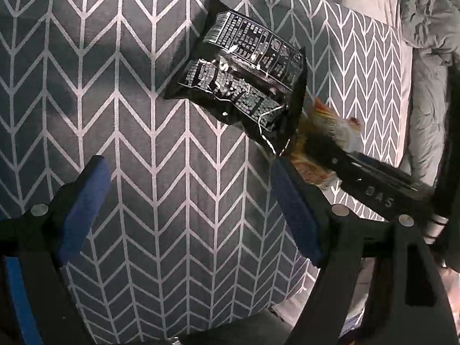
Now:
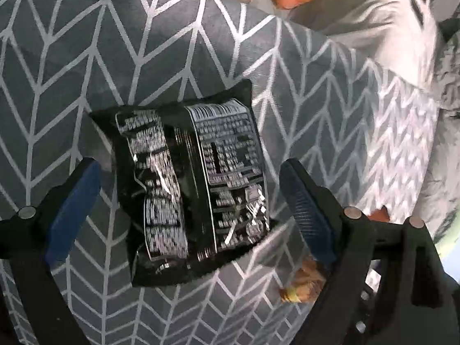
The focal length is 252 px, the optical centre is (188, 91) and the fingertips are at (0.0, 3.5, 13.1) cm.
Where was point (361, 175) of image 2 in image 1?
[341, 93]
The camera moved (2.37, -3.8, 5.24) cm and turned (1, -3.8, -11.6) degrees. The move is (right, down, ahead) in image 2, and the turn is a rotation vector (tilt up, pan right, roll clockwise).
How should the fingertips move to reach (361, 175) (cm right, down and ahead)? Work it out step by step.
Match in image 1: (341, 93)
Lens distortion: too large to triangulate
Estimated depth ≈ 18.7 cm
Right of the camera ≈ 16.3 cm
Down from the camera ≈ 8.0 cm
From the fingertips = (right, down, depth) − fingertips = (16.3, 8.0, 18.7) − (0.0, 3.5, 13.1) = (16.3, 4.5, 5.6) cm
Between the fingers? no
